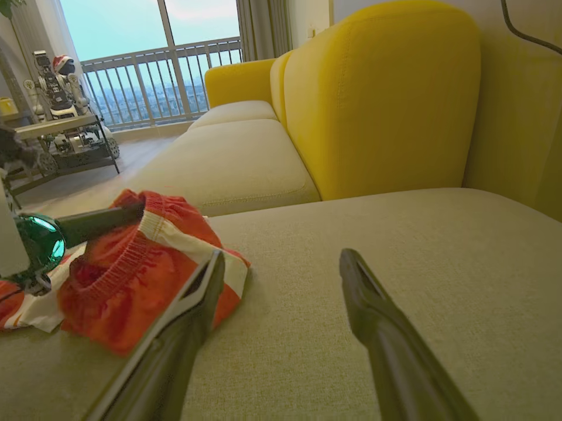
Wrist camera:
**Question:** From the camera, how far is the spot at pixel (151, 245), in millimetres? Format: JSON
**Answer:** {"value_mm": 249}

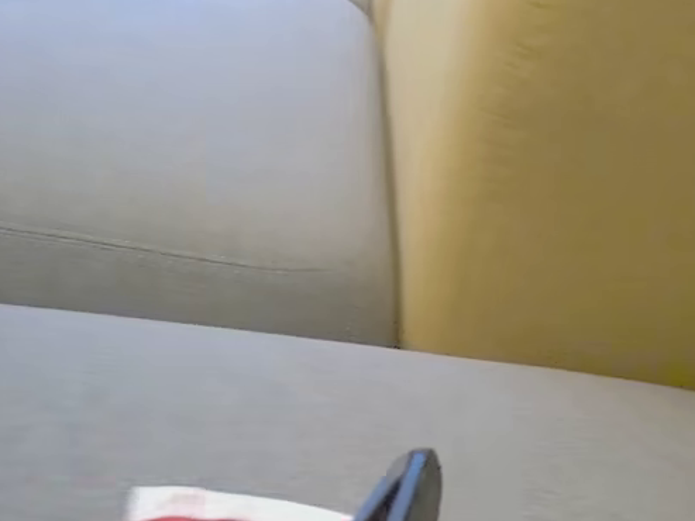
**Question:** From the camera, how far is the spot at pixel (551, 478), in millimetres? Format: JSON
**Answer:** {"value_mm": 296}

